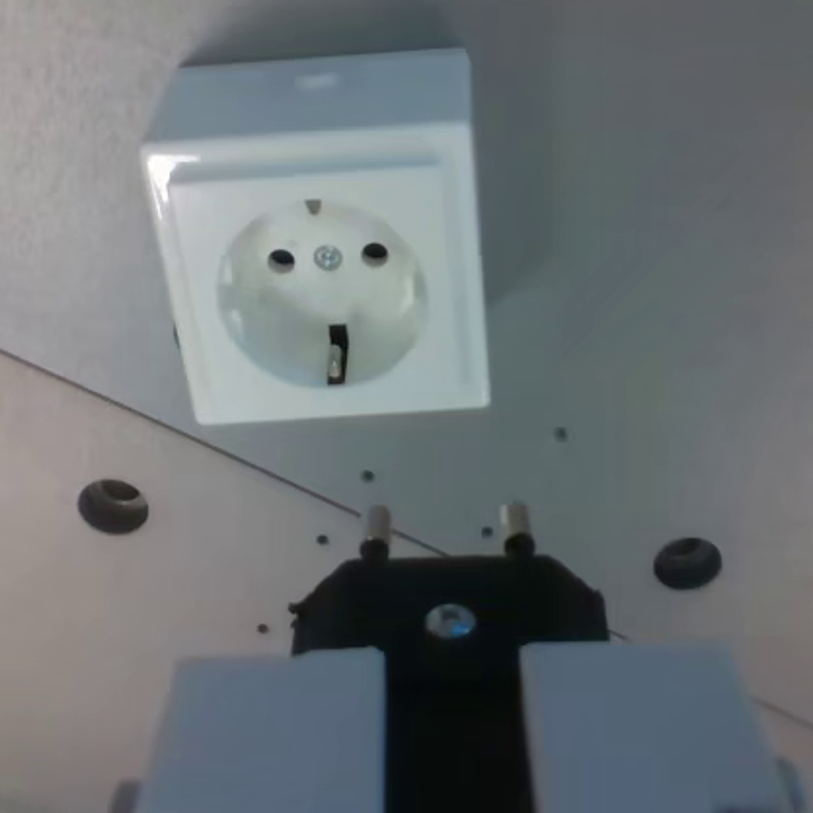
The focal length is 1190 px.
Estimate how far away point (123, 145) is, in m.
0.264
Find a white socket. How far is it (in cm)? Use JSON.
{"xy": [312, 182], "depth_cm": 21.6}
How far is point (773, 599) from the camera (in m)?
0.325
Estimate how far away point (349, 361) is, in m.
0.241
